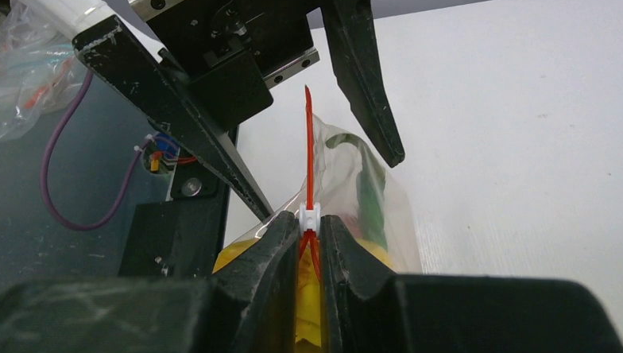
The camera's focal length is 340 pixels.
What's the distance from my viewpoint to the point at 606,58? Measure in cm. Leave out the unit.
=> 47.8
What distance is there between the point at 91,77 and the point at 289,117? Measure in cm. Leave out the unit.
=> 44.0
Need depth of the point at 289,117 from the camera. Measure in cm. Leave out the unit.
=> 53.5
